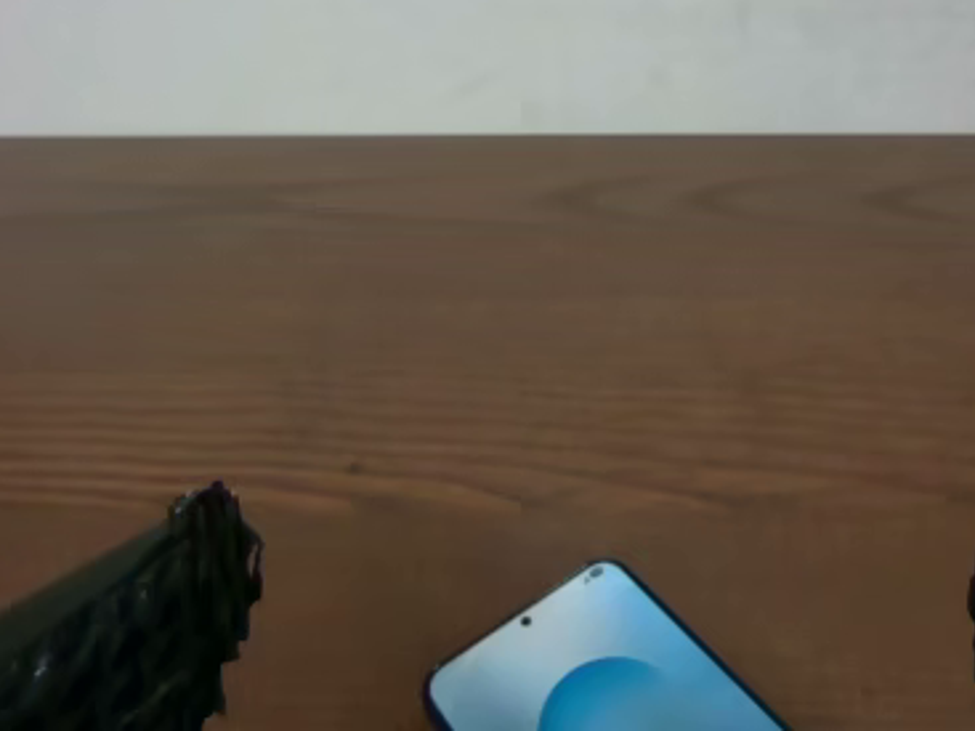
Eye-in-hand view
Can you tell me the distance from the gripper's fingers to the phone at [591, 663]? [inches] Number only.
7
